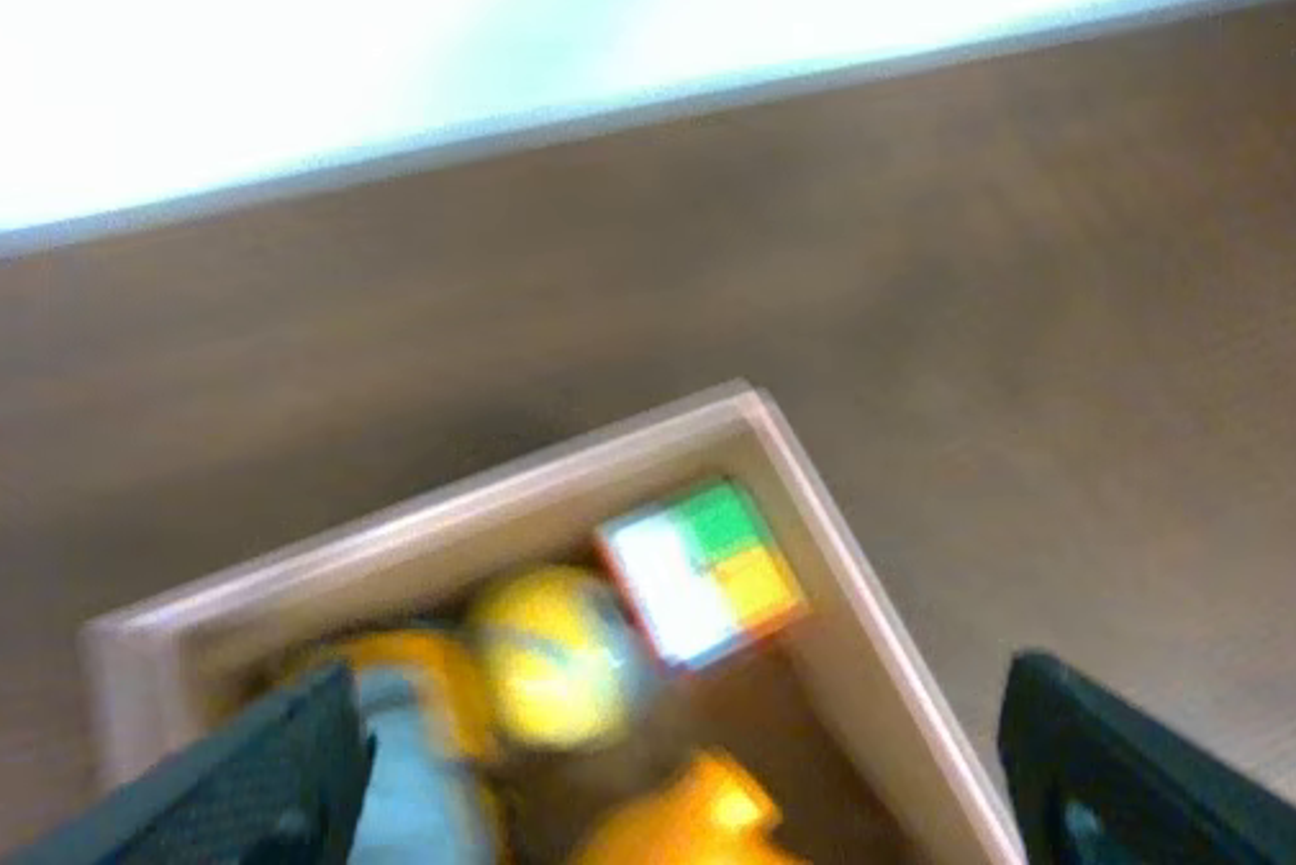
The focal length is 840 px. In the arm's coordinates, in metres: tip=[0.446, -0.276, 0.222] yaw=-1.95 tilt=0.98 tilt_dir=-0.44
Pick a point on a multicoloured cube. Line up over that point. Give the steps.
Multicoloured cube: pixel (699, 565)
Where the gripper would land: (630, 814)
Offset right in the picture ≈ 0.020 m
Offset up in the picture ≈ 0.077 m
Picture right, in the arm's axes = (cos(yaw), sin(yaw)) = (cos(-1.95), sin(-1.95)) = (-0.370, -0.929)
Picture up, in the arm's axes = (-sin(yaw), cos(yaw)) = (0.929, -0.370)
Move = offset right × picture right + offset up × picture up = 0.020 × (-0.370, -0.929) + 0.077 × (0.929, -0.370) = (0.064, -0.047) m
New position = tip + move = (0.446, -0.276) + (0.064, -0.047) = (0.510, -0.323) m
Distance to move = √(0.064² + (-0.047)²) = 0.079 m
Already lined up (within 0.02 m)? 0.079 ≥ 0.02, so no
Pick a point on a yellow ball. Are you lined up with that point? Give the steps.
Yellow ball: pixel (563, 663)
Where the gripper would land: (630, 814)
Offset right in the picture ≈ -0.023 m
Offset up in the picture ≈ 0.041 m
Picture right, in the arm's axes = (cos(yaw), sin(yaw)) = (cos(-1.95), sin(-1.95)) = (-0.370, -0.929)
Picture up, in the arm's axes = (-sin(yaw), cos(yaw)) = (0.929, -0.370)
Move = offset right × picture right + offset up × picture up = -0.023 × (-0.370, -0.929) + 0.041 × (0.929, -0.370) = (0.047, 0.006) m
New position = tip + move = (0.446, -0.276) + (0.047, 0.006) = (0.493, -0.270) m
Distance to move = √(0.047² + 0.006²) = 0.047 m
Lined up (within 0.02 m)? 0.047 ≥ 0.02, so no
